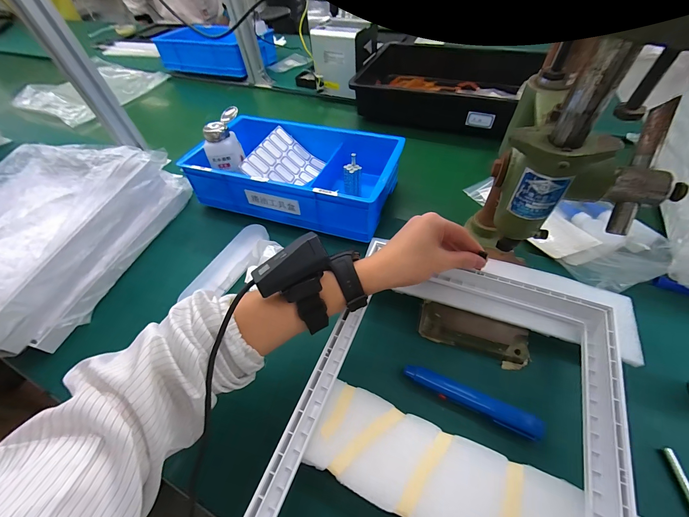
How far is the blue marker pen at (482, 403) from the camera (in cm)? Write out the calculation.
Edges: (403, 369), (545, 433)
Real span across the view ~ 17.1 cm
Span in the image = sqrt((545 - 403)**2 + (433 - 369)**2) = 156 px
Focal length ~ 290 px
Depth = focal length * real span / span in the image = 290 * 17.1 / 156 = 31.8 cm
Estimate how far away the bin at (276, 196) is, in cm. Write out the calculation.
Edges: (187, 152), (391, 194)
Real span across the view ~ 36.9 cm
Span in the image = sqrt((391 - 187)**2 + (194 - 152)**2) = 208 px
Depth = focal length * real span / span in the image = 290 * 36.9 / 208 = 51.4 cm
